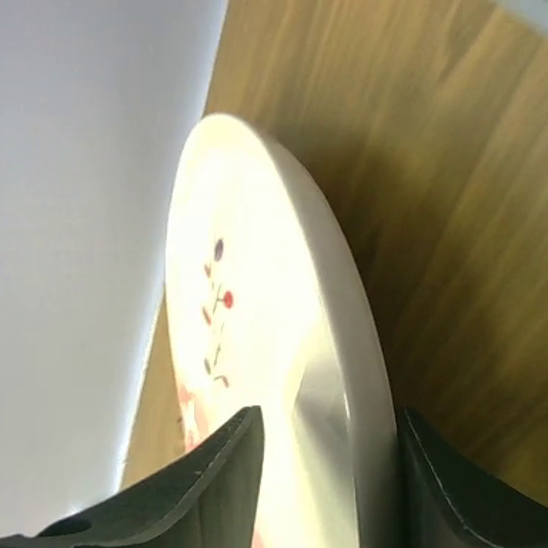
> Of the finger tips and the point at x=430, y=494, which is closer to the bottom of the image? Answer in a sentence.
The point at x=430, y=494 is closer to the bottom edge than the finger tips.
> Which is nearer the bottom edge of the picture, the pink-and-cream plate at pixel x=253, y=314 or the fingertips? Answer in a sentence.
The fingertips are closer to the bottom edge than the pink-and-cream plate at pixel x=253, y=314.
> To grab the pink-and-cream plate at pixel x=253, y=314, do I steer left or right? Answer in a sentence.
Relative to the gripper, the pink-and-cream plate at pixel x=253, y=314 is on the left.
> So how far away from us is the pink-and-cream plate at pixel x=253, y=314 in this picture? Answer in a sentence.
Seen from the camera, the pink-and-cream plate at pixel x=253, y=314 lies at a depth of 20.2 centimetres.
